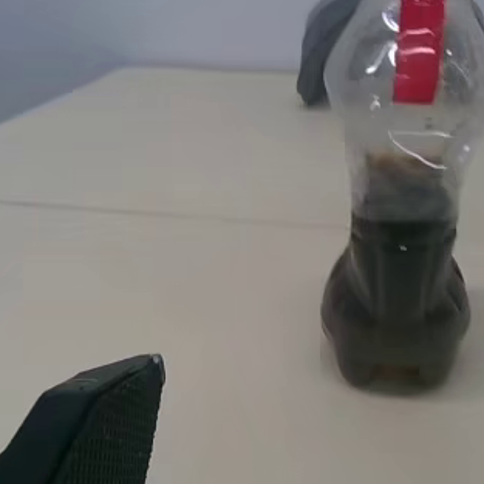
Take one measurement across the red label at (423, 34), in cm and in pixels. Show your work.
Actual size ≈ 1.1 cm
Opposite edges: (399, 32), (441, 36)
Size in the image = √((441 − 399)² + (36 − 32)²) = 42 px
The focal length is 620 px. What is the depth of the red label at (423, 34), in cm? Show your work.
Distance from the camera = focal length × actual size ÷ size in the image = 620 × 1.1 ÷ 42 = 16.2 cm
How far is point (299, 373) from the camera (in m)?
0.246
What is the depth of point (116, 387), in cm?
8.2
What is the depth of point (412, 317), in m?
0.210
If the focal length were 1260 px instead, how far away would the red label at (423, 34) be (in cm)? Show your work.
Distance from the camera = focal length × actual size ÷ size in the image = 1260 × 1.1 ÷ 42 = 33.0 cm
